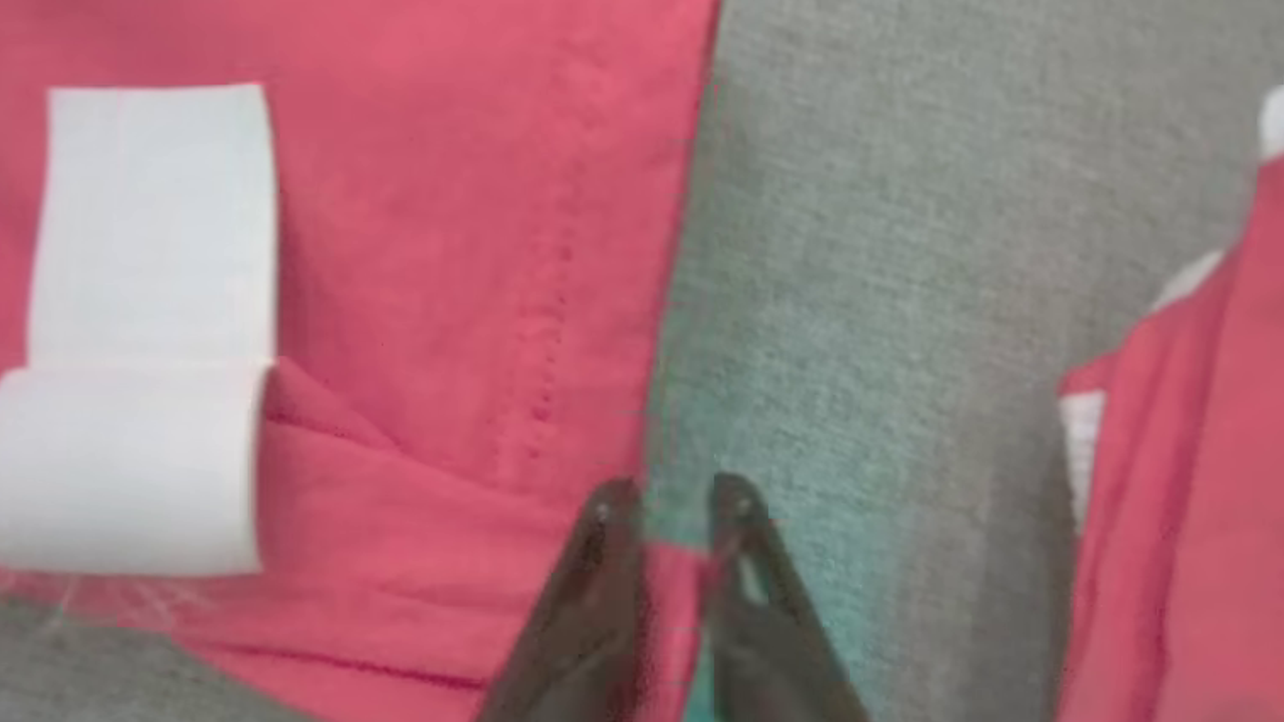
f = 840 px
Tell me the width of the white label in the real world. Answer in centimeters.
Roughly 3.1 centimetres.
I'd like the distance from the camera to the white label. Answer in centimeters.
It's 10.3 centimetres away.
